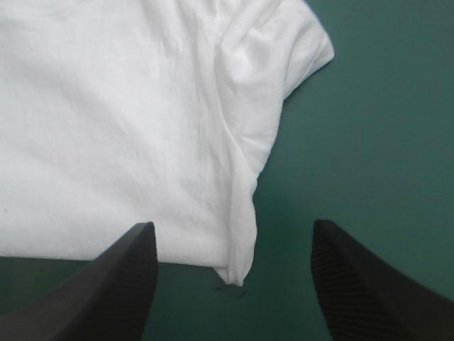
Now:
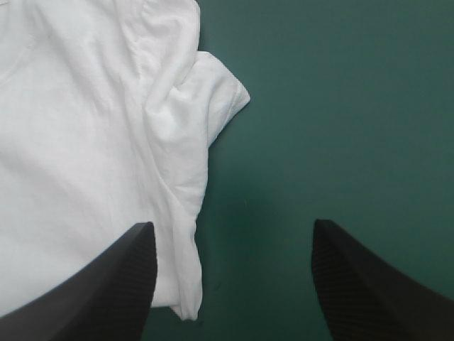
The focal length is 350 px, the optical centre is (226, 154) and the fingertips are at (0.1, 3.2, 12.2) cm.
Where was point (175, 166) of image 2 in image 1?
[245, 114]
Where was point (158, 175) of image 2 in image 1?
[224, 124]
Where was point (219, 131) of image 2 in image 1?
[295, 86]
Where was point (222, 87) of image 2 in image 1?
[307, 33]
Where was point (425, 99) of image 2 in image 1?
out of view
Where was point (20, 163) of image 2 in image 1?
[79, 94]
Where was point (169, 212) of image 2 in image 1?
[231, 165]
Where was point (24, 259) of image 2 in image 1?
[72, 194]
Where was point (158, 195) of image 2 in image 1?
[220, 145]
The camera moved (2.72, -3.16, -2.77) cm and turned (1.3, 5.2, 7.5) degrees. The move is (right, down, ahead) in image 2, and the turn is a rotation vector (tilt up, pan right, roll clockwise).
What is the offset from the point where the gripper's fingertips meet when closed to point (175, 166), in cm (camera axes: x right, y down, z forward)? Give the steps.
In image 1: (245, 114)
Lens distortion: small
Without the rotation = (245, 114) rotated by (-1.3, -5.2, -7.5) degrees = (208, 122)
Shift in y = 122 - 166 = -44 px
Pixels from centre = 122 - 154 = -32 px
Depth = (focal length * move down - pixels from centre * move ahead) / shift = (350 * (-3.16) - (-32) * (-2.77)) / (-44) = (-1106 - 88.64) / (-44) = -1194.64 / (-44) = 27.2 cm
Right of the camera = (x - centre x) * depth / focal length = (175 - 226) * 27.2 / 350 = -4.0 cm
Down from the camera = (y - centre y) * depth / focal length = (166 - 154) * 27.2 / 350 = 0.9 cm
Offset = (right, down, depth) - fingertips = (-4.0, 0.9, 27.2) - (0.1, 3.2, 12.2) = (-4.1, -2.3, 15.0) cm
Would closing now pinch that exact spot? no
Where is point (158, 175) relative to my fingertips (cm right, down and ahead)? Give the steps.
In image 1: (224, 124)
Lens distortion: small
Without the rotation = (224, 124) rotated by (-1.3, -5.2, -7.5) degrees = (189, 134)
Shift in y = 134 - 175 = -41 px
Pixels from centre = 134 - 154 = -20 px
Depth = (focal length * move down - pixels from centre * move ahead) / shift = (350 * (-3.16) - (-20) * (-2.77)) / (-41) = (-1106 - 55.4) / (-41) = -1161.4 / (-41) = 28.3 cm
Right of the camera = (x - centre x) * depth / focal length = (158 - 226) * 28.3 / 350 = -5.5 cm
Down from the camera = (y - centre y) * depth / focal length = (175 - 154) * 28.3 / 350 = 1.7 cm
Offset = (right, down, depth) - fingertips = (-5.5, 1.7, 28.3) - (0.1, 3.2, 12.2) = (-5.6, -1.5, 16.1) cm
Would closing now pinch that exact spot? no
